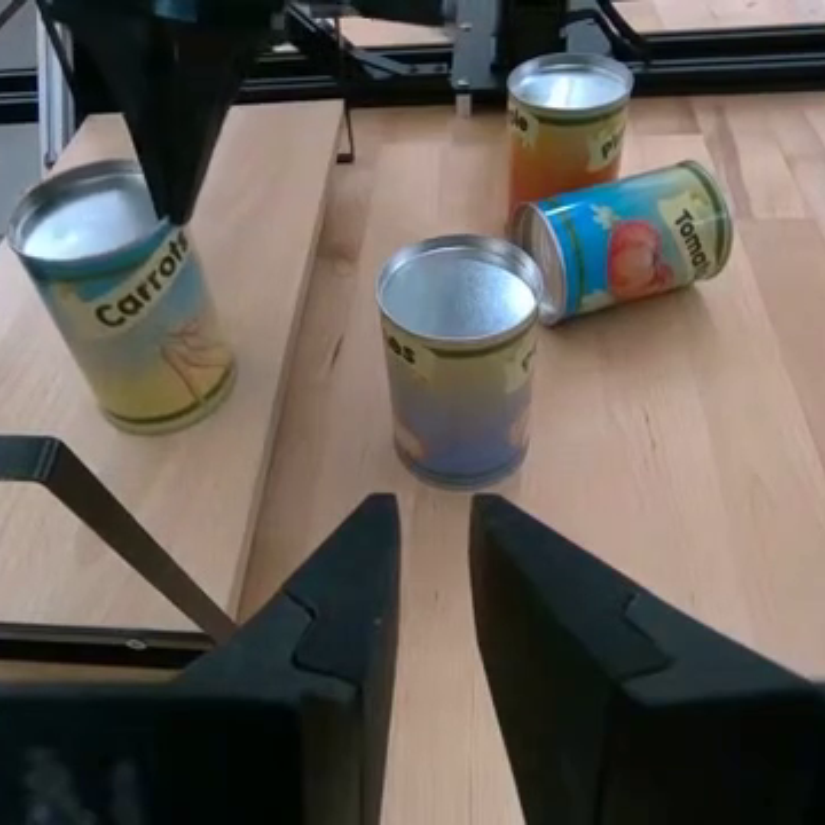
- gripper tip distance to the silver-topped can at pixel (454, 354) (inches): 7.3
- the upright orange can at pixel (569, 115) lateral position vs fingertips (inches): 3.6 right
- up/down move to align with the upright orange can at pixel (569, 115) (tool frame) (inches): 2.6 up
- approach-axis distance from the gripper tips to the upright orange can at pixel (569, 115) (inches): 12.7
